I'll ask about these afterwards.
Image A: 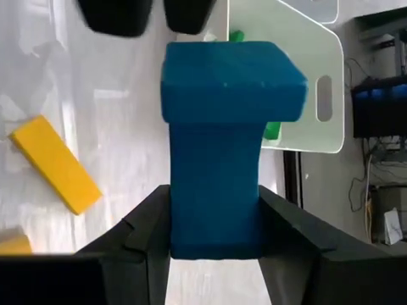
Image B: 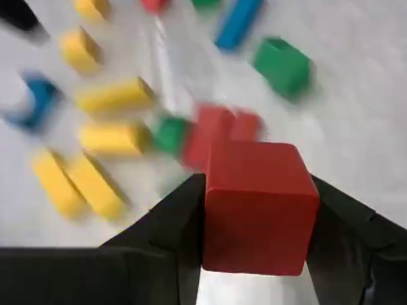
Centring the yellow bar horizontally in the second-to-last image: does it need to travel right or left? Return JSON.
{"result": "right"}
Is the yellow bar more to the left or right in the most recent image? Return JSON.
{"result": "left"}
